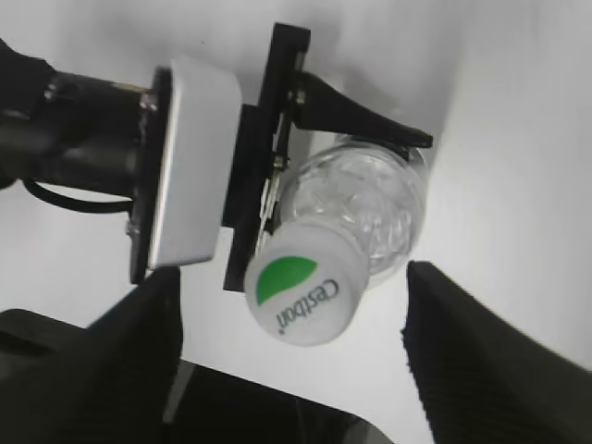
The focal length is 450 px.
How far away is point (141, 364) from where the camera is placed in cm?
9.2

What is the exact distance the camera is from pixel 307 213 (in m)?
0.163

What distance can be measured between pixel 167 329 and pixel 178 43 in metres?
0.233

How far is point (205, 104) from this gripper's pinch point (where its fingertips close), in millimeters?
66

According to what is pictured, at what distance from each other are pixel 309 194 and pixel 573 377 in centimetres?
10.9

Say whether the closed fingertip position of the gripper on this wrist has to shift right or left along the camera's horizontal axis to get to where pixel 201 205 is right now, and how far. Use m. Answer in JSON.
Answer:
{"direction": "left", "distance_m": 0.031}

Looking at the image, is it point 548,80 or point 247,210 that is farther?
point 548,80

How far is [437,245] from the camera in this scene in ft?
0.927

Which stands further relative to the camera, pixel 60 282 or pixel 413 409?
pixel 60 282

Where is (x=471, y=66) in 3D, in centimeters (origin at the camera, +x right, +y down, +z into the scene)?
(9.4, -7.5, 24.8)

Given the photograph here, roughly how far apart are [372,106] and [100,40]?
18.9 cm

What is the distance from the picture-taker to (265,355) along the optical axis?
34.7 cm

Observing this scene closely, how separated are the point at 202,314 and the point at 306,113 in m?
0.208

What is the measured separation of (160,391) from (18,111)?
0.481 ft

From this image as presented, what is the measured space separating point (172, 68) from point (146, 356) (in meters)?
0.088

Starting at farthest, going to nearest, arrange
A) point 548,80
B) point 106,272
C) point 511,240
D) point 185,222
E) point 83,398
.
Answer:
point 106,272
point 511,240
point 548,80
point 185,222
point 83,398

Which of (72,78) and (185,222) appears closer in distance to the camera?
(185,222)

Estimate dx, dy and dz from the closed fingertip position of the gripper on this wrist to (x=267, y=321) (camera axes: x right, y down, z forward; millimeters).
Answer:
(-7, 6, 0)

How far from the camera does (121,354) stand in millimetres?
83

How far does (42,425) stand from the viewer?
59 mm

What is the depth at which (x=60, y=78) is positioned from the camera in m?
0.202

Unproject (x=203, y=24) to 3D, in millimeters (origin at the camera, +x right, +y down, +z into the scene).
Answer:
(-59, -112, 285)

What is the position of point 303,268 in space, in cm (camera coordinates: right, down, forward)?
(0.1, 1.6, 11.5)

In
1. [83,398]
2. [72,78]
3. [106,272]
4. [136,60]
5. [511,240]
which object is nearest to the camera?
[83,398]

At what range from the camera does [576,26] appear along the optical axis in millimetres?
229

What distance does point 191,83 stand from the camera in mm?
140

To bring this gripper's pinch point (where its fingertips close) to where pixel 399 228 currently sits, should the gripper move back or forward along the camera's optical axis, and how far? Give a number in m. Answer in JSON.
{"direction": "forward", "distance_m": 0.046}
